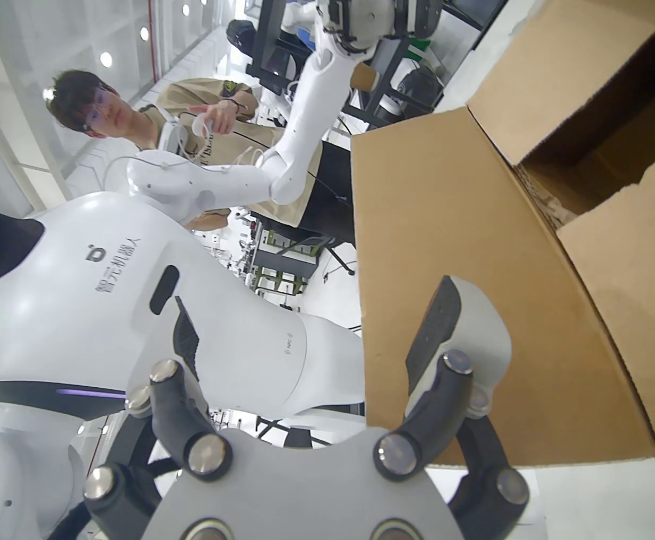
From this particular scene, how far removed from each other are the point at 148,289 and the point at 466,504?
339 millimetres

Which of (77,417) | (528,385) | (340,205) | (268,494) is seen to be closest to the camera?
(268,494)

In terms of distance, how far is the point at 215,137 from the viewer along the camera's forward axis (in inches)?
33.03

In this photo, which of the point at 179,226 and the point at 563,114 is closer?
the point at 563,114

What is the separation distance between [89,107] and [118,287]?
0.850 meters

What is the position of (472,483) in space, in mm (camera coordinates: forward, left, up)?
(66, -38, -56)

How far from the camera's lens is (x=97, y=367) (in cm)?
24.9

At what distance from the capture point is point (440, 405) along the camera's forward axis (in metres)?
0.067

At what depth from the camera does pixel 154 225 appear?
1.071 feet

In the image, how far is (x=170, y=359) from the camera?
78 millimetres

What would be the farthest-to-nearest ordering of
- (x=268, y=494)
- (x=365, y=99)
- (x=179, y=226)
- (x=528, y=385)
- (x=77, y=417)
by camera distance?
1. (x=365, y=99)
2. (x=179, y=226)
3. (x=77, y=417)
4. (x=528, y=385)
5. (x=268, y=494)

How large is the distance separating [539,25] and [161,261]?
16.38 inches

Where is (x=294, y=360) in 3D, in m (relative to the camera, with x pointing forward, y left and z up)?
(0.451, 0.060, -0.162)

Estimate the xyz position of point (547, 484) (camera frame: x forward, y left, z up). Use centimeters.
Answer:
(23.9, -21.8, -21.2)

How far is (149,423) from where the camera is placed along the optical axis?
7.2 centimetres

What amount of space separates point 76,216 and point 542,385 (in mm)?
467

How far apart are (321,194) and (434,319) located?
0.933 m

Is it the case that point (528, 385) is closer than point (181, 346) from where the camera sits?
No

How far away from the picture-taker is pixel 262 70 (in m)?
0.634

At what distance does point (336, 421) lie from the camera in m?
0.515

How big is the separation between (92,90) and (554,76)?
1109 millimetres

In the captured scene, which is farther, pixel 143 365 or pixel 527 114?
pixel 527 114

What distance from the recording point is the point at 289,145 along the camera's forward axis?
0.523 meters
